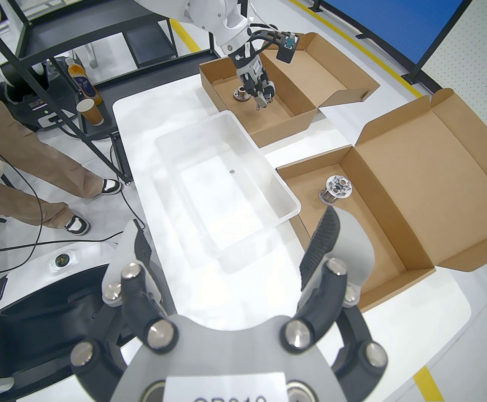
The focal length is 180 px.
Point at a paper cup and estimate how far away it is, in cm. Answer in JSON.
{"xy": [90, 111], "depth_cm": 74.3}
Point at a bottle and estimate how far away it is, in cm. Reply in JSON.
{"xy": [81, 80], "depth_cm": 75.0}
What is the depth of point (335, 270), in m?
0.07
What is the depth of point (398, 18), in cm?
137.1
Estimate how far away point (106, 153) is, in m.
1.20
